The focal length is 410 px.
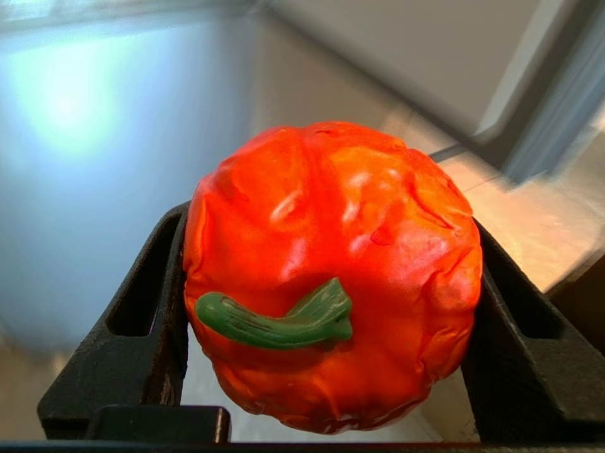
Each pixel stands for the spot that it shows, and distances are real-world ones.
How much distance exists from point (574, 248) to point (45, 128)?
1.619 meters

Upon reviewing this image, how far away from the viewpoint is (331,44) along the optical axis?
0.493 m

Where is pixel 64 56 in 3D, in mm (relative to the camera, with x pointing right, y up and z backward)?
(-351, 250, -583)

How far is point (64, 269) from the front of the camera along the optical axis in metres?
0.830

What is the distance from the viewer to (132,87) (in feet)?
2.211

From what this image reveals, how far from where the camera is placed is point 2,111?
57.7cm

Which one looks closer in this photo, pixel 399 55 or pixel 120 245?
pixel 399 55

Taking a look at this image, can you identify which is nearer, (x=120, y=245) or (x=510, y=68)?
(x=510, y=68)

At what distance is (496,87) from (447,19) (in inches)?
2.94

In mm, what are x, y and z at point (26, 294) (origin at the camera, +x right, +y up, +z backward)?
(-570, -139, -811)

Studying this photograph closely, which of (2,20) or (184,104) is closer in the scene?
(2,20)

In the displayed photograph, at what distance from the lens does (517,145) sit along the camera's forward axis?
1.195ft

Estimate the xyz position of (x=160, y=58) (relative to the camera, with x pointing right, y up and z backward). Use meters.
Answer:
(-0.240, 0.282, -0.673)

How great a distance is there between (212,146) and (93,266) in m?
0.368

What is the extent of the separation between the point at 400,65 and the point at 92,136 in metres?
0.529

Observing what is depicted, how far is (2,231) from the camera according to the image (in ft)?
2.278

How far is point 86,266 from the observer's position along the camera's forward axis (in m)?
0.858

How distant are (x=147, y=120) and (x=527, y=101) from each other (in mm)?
612

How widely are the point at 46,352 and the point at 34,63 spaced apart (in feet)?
2.324

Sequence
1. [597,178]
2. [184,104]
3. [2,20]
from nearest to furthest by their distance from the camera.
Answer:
[2,20]
[184,104]
[597,178]

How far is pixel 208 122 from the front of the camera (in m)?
0.815

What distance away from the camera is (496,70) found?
35.0 centimetres

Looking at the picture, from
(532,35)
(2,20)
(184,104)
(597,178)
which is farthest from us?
(597,178)
